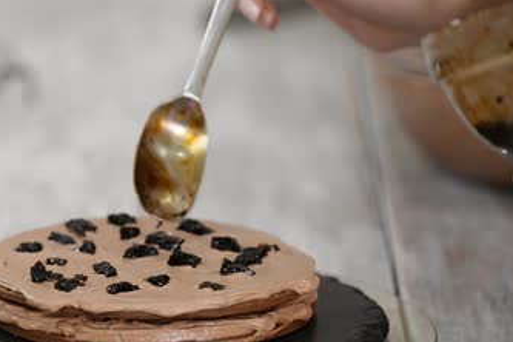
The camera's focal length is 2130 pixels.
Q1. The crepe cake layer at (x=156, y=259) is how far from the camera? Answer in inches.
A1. about 45.7 in

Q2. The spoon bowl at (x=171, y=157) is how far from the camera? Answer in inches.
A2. about 46.2 in

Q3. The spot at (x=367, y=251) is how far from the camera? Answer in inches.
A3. about 57.0 in

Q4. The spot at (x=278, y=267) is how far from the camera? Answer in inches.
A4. about 45.4 in

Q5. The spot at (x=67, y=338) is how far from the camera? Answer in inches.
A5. about 43.4 in

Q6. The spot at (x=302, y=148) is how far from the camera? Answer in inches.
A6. about 68.6 in

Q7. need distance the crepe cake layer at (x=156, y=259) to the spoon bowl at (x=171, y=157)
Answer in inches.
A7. about 2.3 in

